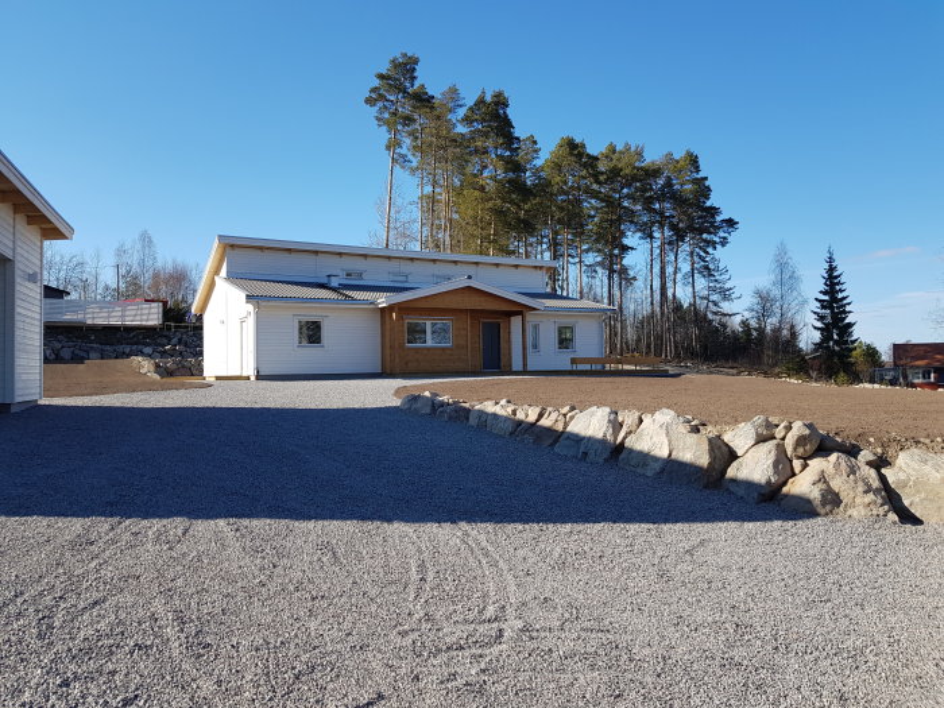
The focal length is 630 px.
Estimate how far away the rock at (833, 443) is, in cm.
560.2
